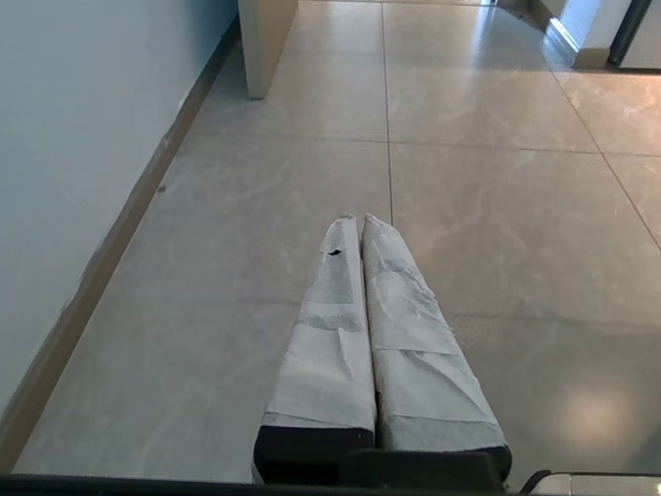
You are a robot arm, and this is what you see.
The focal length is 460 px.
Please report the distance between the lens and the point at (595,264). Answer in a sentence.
The point at (595,264) appears at a camera distance of 1.076 m.
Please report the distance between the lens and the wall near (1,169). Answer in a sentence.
The estimated depth of the wall near (1,169) from the camera is 0.676 m.
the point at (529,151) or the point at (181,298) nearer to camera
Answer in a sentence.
Comparing how far the point at (529,151) and the point at (181,298) are from the camera, the nearer is the point at (181,298).
